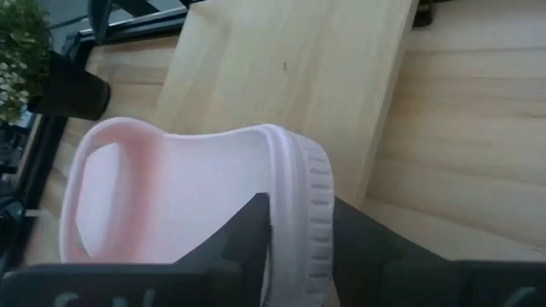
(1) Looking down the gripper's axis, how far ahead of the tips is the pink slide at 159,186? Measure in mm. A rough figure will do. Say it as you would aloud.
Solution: Sixty-six millimetres
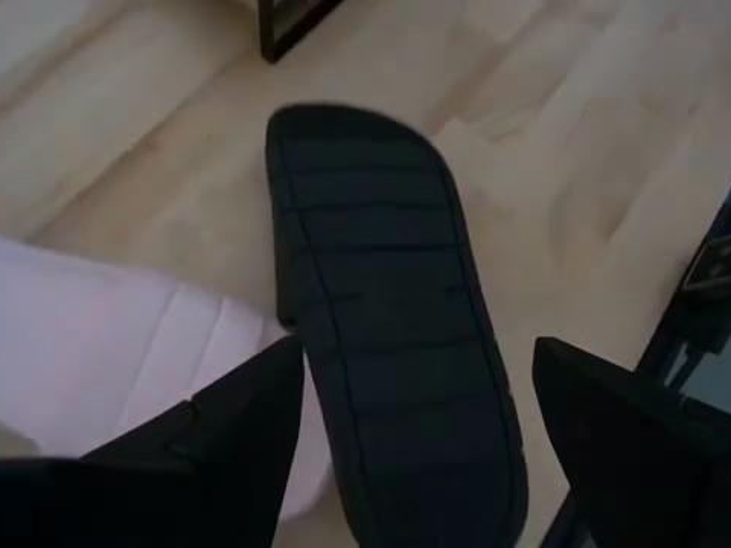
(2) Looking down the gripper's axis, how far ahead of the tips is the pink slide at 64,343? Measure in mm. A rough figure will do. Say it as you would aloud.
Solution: One hundred six millimetres
